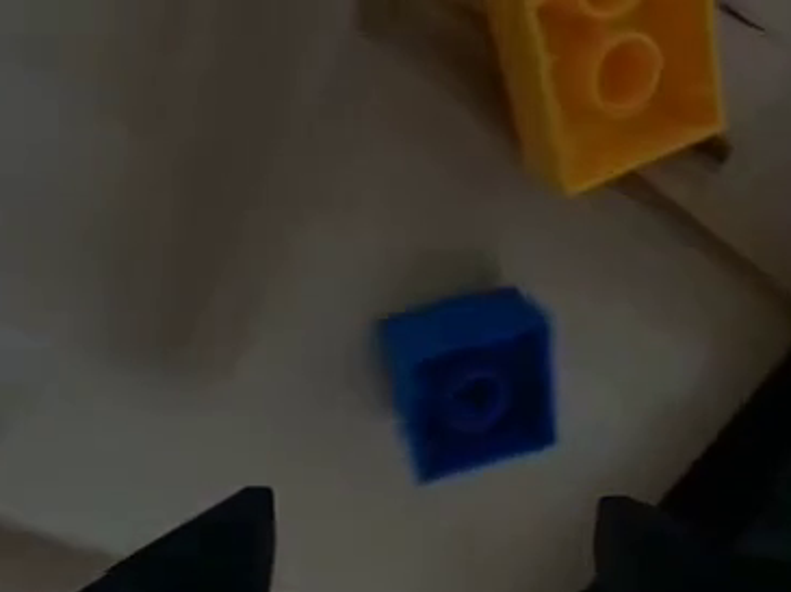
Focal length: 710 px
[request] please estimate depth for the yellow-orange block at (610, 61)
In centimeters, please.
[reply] It's roughly 12.2 cm from the lens.
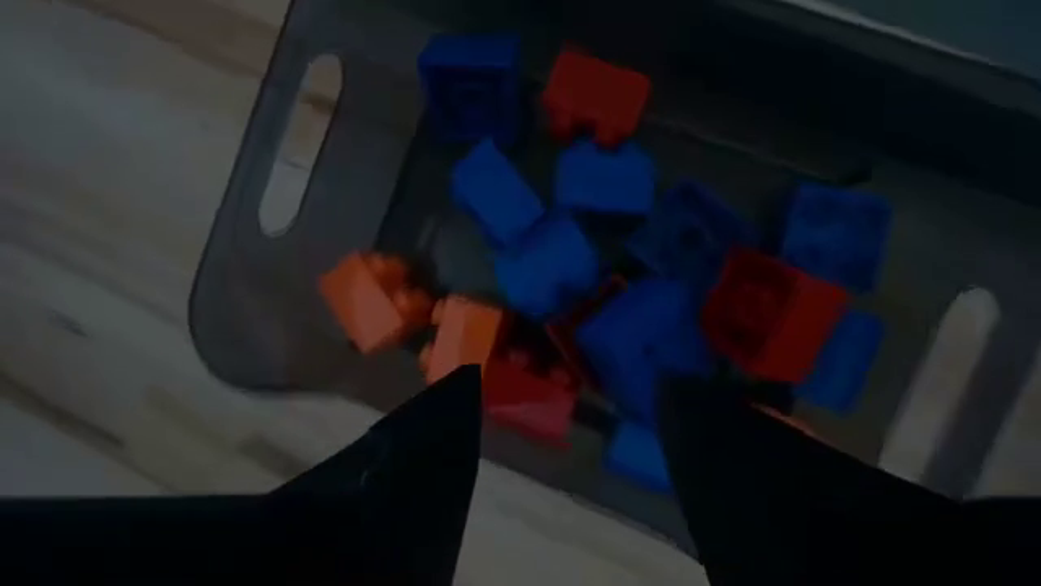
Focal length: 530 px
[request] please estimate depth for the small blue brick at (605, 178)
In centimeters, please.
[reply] It's roughly 17.3 cm from the lens.
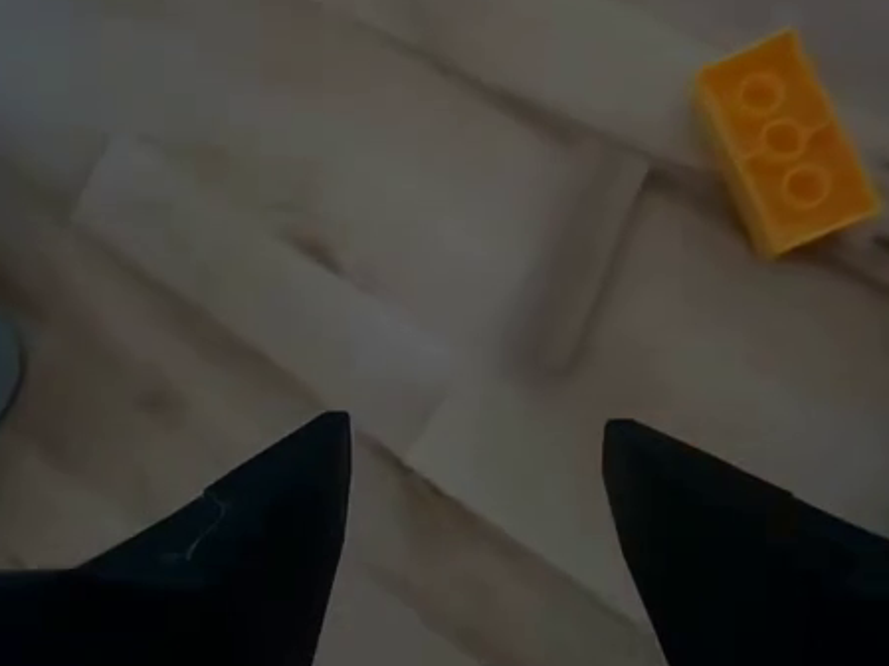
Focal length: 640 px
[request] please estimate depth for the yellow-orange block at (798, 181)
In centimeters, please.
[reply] It's roughly 19.5 cm from the lens.
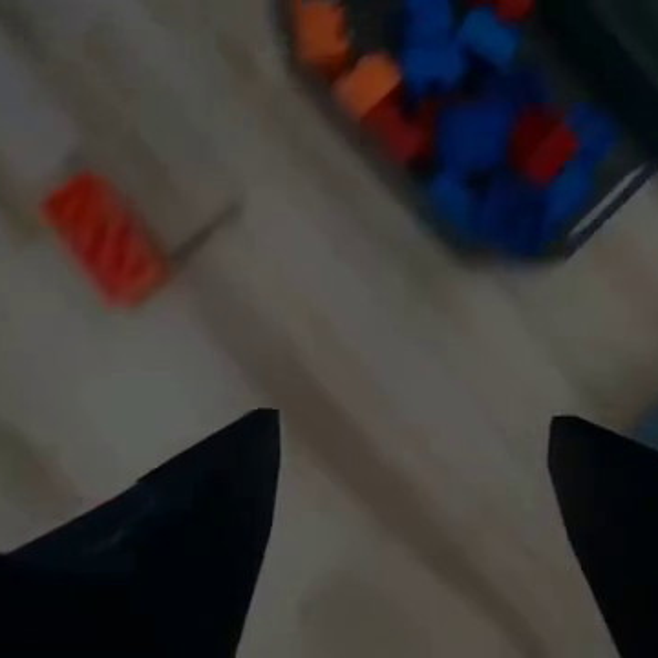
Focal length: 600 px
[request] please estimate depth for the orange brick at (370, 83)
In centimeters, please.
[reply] It's roughly 30.6 cm from the lens.
